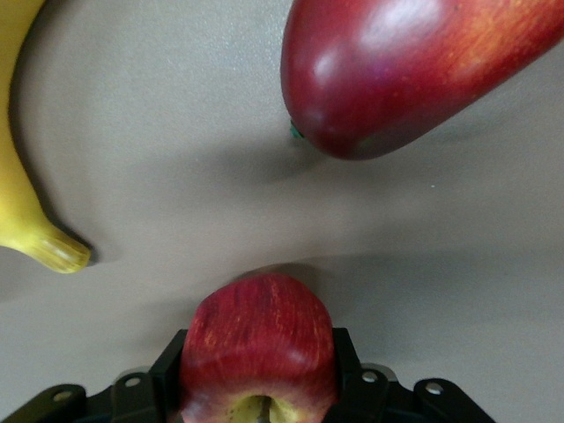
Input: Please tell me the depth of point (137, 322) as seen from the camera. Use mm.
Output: 191 mm
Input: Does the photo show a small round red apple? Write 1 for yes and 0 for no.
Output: 1
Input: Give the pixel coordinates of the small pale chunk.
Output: Not visible
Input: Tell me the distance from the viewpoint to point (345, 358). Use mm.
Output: 127 mm
